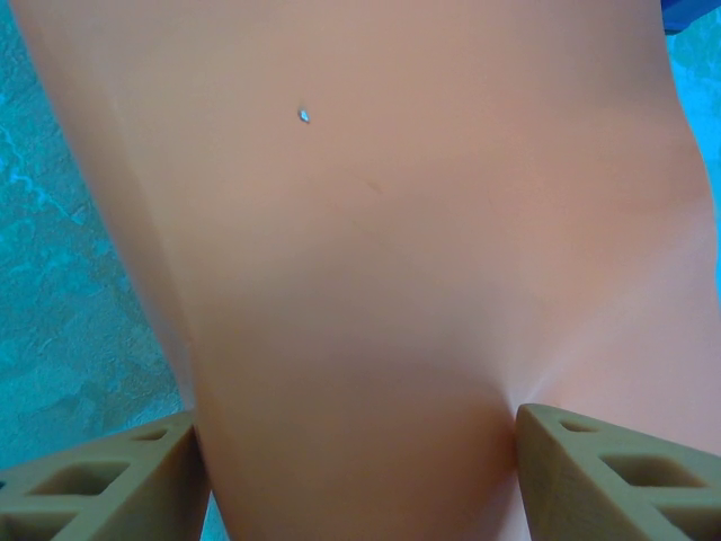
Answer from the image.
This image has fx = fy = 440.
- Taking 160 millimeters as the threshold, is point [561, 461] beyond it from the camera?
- No
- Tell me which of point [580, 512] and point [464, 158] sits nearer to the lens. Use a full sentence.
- Of point [580, 512] and point [464, 158], the shallower in depth is point [580, 512].
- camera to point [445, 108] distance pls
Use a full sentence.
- Relative to the camera, point [445, 108] sits at a depth of 110 millimeters.
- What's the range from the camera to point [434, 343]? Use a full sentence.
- The camera sees point [434, 343] at a depth of 95 millimeters.
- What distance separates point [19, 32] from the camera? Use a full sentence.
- Point [19, 32] appears at a camera distance of 102 millimeters.
